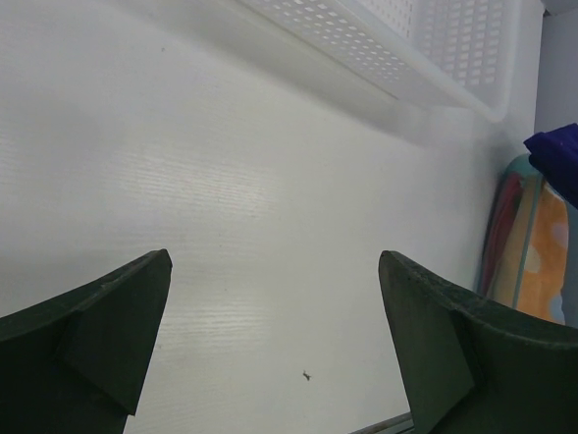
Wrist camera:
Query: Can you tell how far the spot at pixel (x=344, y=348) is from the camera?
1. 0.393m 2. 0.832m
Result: 1.
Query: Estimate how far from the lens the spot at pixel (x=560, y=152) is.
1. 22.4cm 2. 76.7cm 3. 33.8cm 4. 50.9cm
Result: 4.
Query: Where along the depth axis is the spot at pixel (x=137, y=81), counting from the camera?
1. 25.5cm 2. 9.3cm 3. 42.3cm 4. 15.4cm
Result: 1.
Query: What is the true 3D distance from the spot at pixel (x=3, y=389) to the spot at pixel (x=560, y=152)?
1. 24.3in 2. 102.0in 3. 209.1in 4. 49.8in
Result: 1.
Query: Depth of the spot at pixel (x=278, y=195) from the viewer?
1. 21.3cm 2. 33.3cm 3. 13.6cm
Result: 2.
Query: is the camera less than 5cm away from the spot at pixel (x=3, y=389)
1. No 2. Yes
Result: 1.
